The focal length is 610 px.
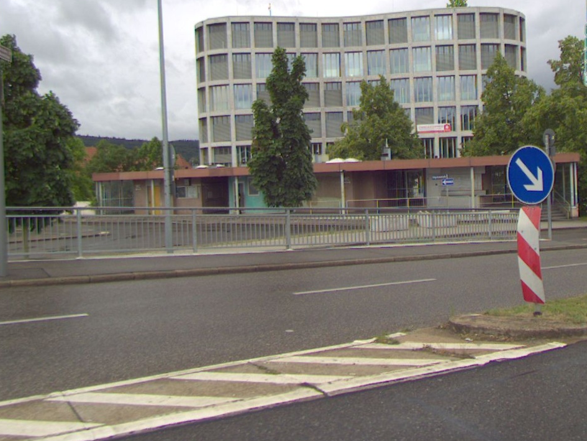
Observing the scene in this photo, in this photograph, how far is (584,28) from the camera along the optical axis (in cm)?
725

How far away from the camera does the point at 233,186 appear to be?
3775cm

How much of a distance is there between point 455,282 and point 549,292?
78.5 inches

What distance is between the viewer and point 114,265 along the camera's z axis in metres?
11.3

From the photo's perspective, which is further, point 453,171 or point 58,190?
point 453,171

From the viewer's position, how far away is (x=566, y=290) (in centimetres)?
808

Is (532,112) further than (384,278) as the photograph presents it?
Yes

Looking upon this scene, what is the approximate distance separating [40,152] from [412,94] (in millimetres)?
66275

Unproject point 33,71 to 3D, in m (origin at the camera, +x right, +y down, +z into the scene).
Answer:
(-5.49, -3.02, 12.97)

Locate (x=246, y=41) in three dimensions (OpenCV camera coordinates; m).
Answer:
(-5.66, -20.93, 73.68)

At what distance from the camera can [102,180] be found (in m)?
43.6

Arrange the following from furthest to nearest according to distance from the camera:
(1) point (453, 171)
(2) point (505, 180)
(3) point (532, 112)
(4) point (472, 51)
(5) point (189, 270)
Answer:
(4) point (472, 51), (3) point (532, 112), (1) point (453, 171), (5) point (189, 270), (2) point (505, 180)

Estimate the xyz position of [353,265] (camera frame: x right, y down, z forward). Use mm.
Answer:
(1204, 845, 12179)

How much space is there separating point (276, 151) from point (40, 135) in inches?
246

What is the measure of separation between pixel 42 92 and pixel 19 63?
84 cm

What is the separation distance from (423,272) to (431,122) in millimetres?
65319

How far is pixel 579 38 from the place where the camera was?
7293 mm

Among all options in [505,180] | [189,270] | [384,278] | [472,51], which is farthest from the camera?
[472,51]

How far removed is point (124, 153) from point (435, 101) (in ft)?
133

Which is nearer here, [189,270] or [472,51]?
[189,270]

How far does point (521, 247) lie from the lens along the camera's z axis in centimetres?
637

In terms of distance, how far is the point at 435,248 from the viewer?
1541 centimetres

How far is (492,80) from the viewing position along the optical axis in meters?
46.5
